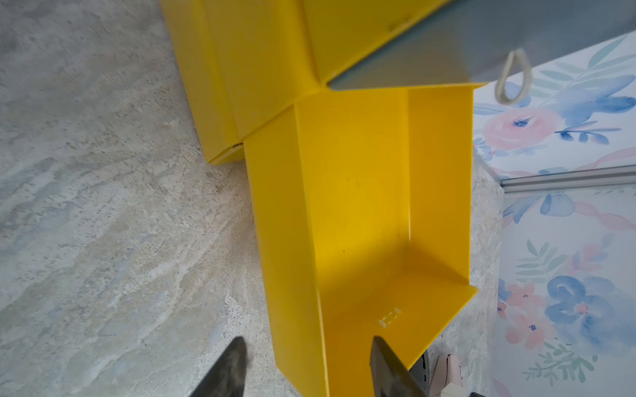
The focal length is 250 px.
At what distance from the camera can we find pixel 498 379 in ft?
2.03

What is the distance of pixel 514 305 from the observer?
643 millimetres

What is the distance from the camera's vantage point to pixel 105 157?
0.16 m

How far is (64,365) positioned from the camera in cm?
14.6

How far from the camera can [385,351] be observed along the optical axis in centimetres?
8.2

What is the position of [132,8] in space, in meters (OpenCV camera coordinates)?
(-0.137, -0.131, 0.179)

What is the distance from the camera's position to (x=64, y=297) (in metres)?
0.15

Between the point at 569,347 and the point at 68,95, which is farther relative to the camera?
the point at 569,347

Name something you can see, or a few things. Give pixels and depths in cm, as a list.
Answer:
- yellow drawer [359, 211]: 22.0 cm

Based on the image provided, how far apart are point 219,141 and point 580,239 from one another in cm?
81.7

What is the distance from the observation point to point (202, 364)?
19.4 centimetres

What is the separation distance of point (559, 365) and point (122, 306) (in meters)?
0.83

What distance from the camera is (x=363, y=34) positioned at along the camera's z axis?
2.69 inches

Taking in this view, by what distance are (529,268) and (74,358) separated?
860 mm

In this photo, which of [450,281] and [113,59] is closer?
[113,59]

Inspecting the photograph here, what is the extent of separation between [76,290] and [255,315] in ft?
0.43

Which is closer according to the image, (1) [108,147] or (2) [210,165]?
(1) [108,147]

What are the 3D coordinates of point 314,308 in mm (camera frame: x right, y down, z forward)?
(-2, 49, 115)
